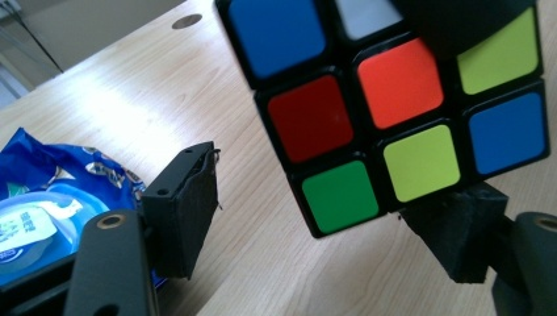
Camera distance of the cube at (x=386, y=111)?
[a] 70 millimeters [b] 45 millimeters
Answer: a
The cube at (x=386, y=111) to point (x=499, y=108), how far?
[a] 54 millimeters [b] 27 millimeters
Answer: b
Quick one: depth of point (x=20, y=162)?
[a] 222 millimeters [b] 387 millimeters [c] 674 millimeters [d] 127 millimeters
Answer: a
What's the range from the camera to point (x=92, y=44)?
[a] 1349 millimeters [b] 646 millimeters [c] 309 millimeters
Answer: a
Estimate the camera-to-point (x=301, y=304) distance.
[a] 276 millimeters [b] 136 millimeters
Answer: b
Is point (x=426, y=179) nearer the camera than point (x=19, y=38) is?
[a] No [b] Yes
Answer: b
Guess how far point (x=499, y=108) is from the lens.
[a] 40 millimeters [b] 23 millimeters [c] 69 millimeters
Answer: c
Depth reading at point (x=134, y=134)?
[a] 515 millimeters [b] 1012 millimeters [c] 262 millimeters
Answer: c
